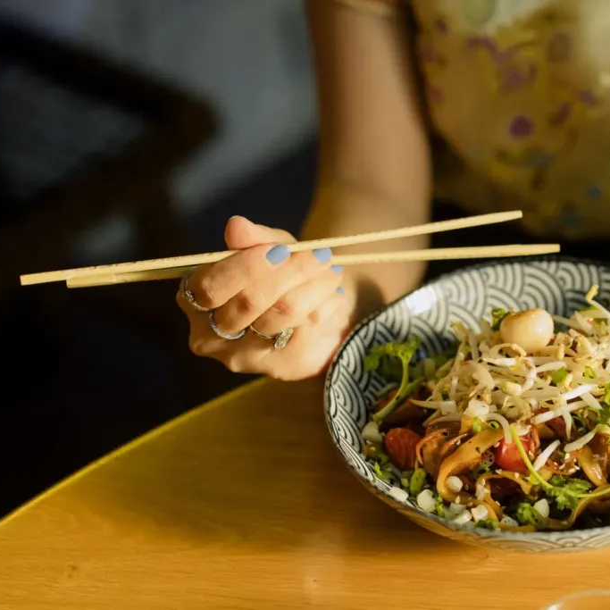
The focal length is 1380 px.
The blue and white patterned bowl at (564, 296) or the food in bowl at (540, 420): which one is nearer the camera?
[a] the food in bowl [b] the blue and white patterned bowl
[a]

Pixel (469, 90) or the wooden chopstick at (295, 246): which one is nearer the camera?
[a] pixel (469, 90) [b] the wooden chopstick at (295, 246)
[b]

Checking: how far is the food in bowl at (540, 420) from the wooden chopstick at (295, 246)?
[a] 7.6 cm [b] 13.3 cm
[b]

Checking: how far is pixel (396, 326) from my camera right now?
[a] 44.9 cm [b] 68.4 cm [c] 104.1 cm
[b]

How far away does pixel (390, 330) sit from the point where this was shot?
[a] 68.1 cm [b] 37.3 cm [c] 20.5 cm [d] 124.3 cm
[a]

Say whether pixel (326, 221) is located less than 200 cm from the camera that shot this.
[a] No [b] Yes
[b]

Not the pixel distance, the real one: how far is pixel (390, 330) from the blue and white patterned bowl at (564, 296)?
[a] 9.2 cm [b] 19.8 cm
[a]

